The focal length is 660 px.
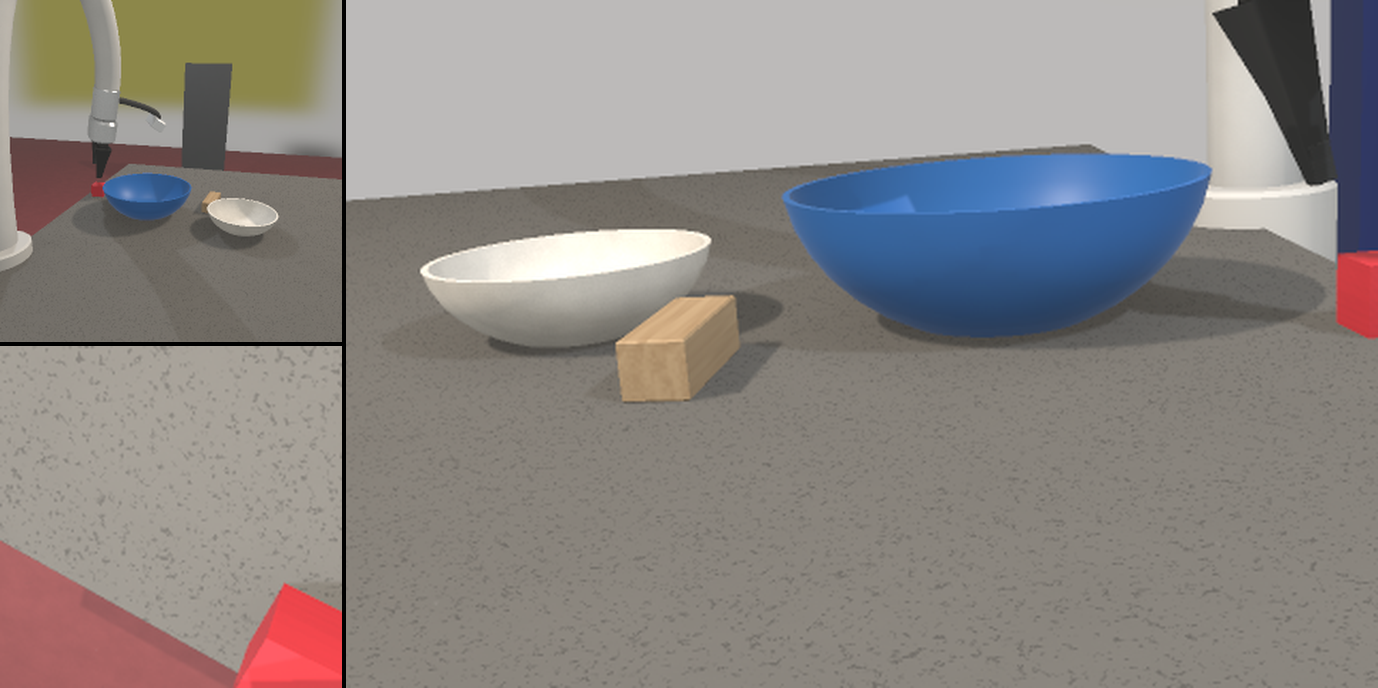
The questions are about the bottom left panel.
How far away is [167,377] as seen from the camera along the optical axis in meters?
0.175

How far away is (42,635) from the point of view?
1.321m

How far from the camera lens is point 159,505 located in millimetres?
194

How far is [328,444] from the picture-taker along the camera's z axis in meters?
0.169

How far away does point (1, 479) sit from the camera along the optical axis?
0.681 ft
